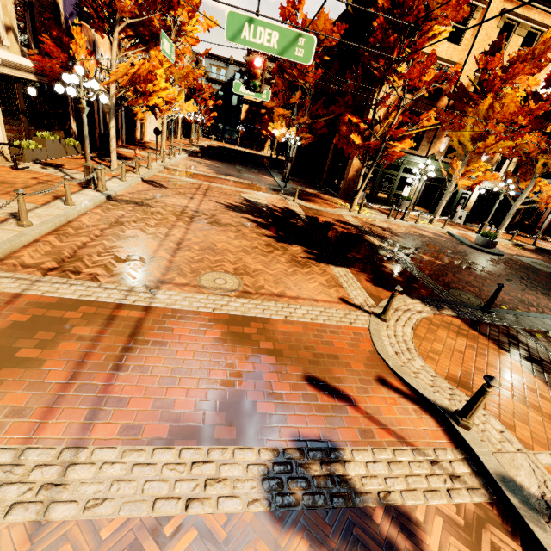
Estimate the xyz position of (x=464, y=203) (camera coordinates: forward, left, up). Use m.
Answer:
(22.12, -15.18, 5.77)

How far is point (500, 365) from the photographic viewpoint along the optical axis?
17.8ft

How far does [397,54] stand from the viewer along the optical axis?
12891 mm

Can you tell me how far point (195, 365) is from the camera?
4020mm

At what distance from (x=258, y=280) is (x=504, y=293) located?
901 cm

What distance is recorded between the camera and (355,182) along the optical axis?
2000 centimetres

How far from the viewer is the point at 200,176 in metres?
17.5

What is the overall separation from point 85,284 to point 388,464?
5676mm

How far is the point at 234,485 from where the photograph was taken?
2.77 meters

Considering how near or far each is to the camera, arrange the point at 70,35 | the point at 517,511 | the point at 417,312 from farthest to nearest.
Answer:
the point at 70,35 → the point at 417,312 → the point at 517,511

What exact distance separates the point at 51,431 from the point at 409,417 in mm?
4438

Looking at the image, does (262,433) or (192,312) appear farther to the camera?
(192,312)

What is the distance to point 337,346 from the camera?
510cm

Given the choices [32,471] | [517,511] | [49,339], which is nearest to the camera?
[32,471]

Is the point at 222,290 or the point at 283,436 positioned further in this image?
the point at 222,290

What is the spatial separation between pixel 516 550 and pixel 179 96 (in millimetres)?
24471

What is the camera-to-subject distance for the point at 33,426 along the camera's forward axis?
2.87 m

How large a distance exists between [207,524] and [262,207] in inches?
485

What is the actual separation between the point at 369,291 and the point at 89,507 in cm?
679

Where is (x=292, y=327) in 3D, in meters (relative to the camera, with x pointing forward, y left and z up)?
(5.32, -0.32, -1.01)

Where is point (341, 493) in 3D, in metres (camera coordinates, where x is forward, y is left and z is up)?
(2.91, -0.70, -2.31)

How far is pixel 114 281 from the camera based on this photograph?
546 centimetres

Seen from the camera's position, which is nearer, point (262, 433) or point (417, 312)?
point (262, 433)
